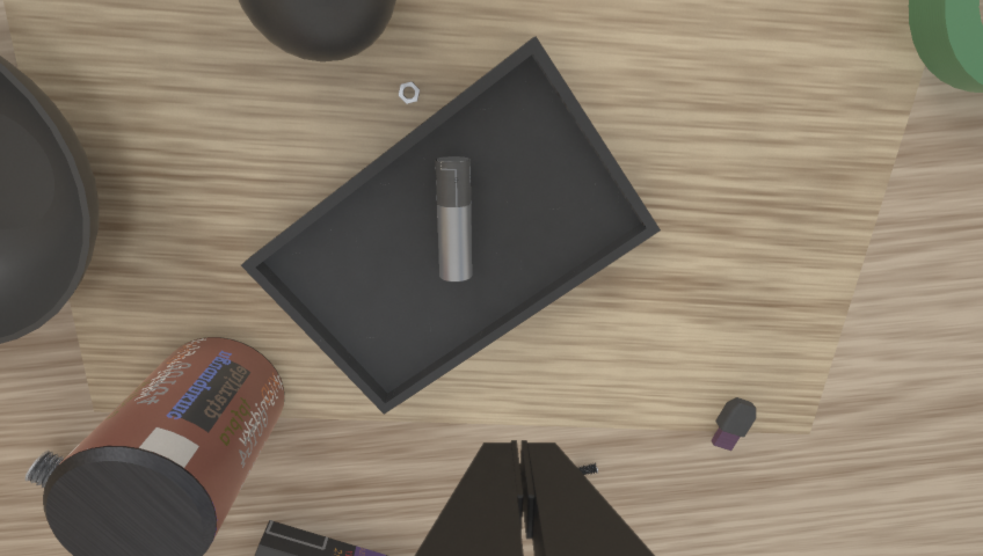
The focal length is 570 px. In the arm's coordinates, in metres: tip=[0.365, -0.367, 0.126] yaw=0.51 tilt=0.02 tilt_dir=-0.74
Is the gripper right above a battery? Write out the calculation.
Battery: pixel (453, 218)
Where the gripper would land: (488, 209)
Error right in the picture ≈ -0.018 m
Error up in the picture ≈ 0.000 m
Picture right, in the arm's axes = (cos(yaw), sin(yaw)) = (cos(0.51), sin(0.51)) = (0.873, 0.488)
Picture up, in the arm's axes = (-sin(yaw), cos(yaw)) = (-0.488, 0.873)
Move = error right × picture right + error up × picture up = -0.018 × (0.873, 0.488) + 0.000 × (-0.488, 0.873) = (-0.016, -0.009) m
New position = tip + move = (0.365, -0.367) + (-0.016, -0.009) = (0.349, -0.376) m
Length of the move = √((-0.016)² + (-0.009)²) = 0.018 m
Lined up (within 0.02 m)? 0.018 < 0.02, so yes
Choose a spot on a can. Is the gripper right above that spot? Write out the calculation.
Can: pixel (168, 455)
Where the gripper would land: (488, 209)
Error right in the picture ≈ -0.140 m
Error up in the picture ≈ -0.084 m
Picture right, in the arm's axes = (cos(yaw), sin(yaw)) = (cos(0.51), sin(0.51)) = (0.873, 0.488)
Picture up, in the arm's axes = (-sin(yaw), cos(yaw)) = (-0.488, 0.873)
Move = error right × picture right + error up × picture up = -0.140 × (0.873, 0.488) + (-0.084) × (-0.488, 0.873) = (-0.081, -0.142) m
New position = tip + move = (0.365, -0.367) + (-0.081, -0.142) = (0.284, -0.509) m
Length of the move = √((-0.081)² + (-0.142)²) = 0.163 m
Lined up (within 0.02 m)? 0.163 ≥ 0.02, so no
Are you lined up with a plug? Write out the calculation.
Plug: pixel (734, 423)
Where the gripper would land: (488, 209)
Error right in the picture ≈ 0.158 m
Error up in the picture ≈ -0.136 m
Picture right, in the arm's axes = (cos(yaw), sin(yaw)) = (cos(0.51), sin(0.51)) = (0.873, 0.488)
Picture up, in the arm's axes = (-sin(yaw), cos(yaw)) = (-0.488, 0.873)
Move = error right × picture right + error up × picture up = 0.158 × (0.873, 0.488) + (-0.136) × (-0.488, 0.873) = (0.204, -0.042) m
New position = tip + move = (0.365, -0.367) + (0.204, -0.042) = (0.569, -0.409) m
Length of the move = √(0.204² + (-0.042)²) = 0.208 m
Lined up (within 0.02 m)? 0.208 ≥ 0.02, so no
